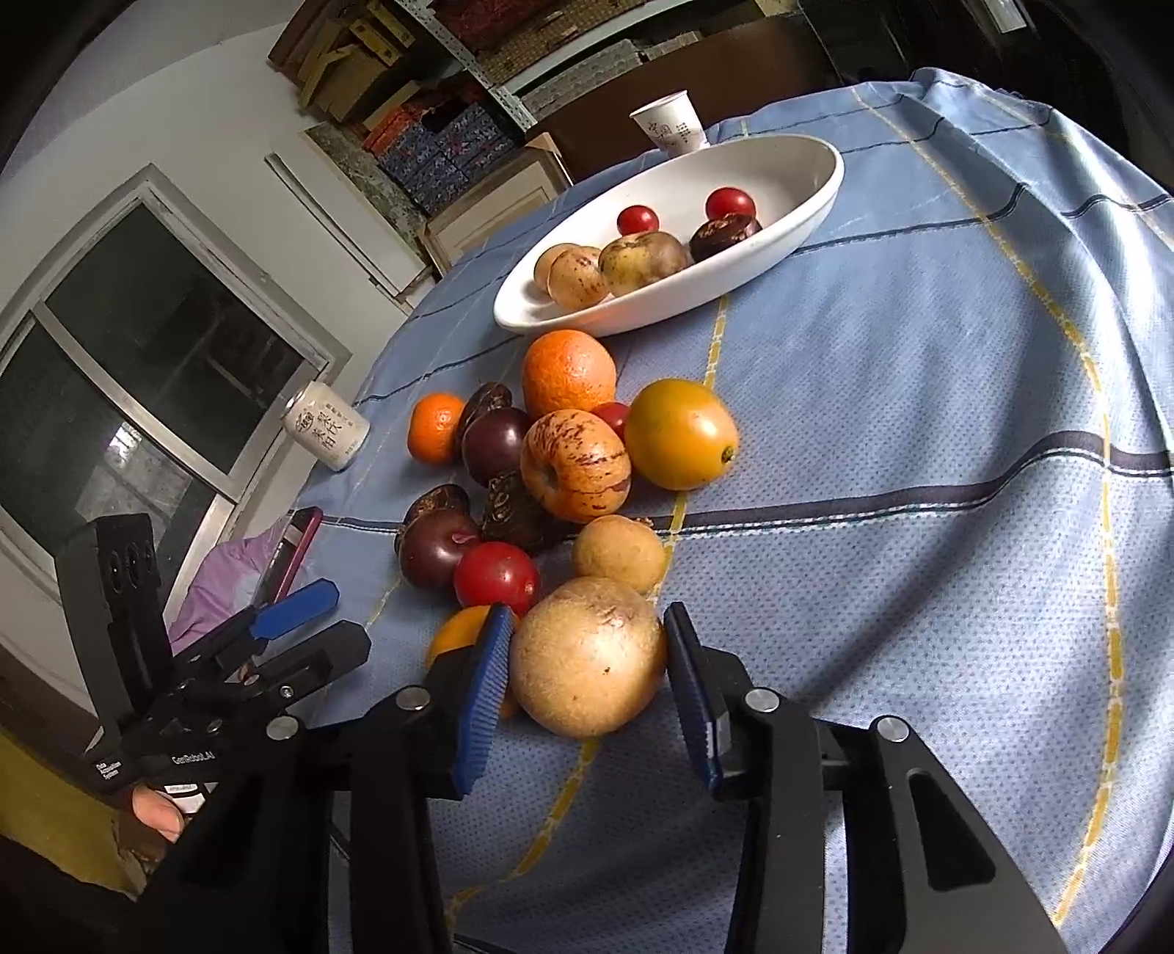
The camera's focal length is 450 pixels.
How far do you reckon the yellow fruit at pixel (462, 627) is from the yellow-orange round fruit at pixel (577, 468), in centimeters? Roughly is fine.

Roughly 6 centimeters.

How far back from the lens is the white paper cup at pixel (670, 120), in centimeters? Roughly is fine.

Estimated at 36 centimeters.

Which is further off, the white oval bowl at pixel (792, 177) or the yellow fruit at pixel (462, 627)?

The farther one is the white oval bowl.

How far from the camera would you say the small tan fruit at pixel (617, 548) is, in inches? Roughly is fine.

The depth is 5 inches.

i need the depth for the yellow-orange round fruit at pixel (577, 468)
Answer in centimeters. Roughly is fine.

Approximately 14 centimeters.

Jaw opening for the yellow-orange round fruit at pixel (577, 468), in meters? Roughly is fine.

Best guess: 0.04 meters.

